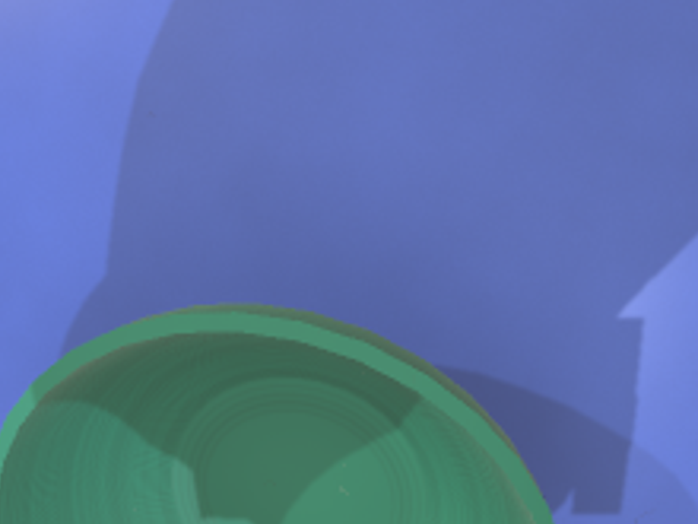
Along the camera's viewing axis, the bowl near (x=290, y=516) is 159 millimetres out.
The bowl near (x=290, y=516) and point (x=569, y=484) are 66 millimetres apart.
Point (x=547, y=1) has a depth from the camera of 132 millimetres.
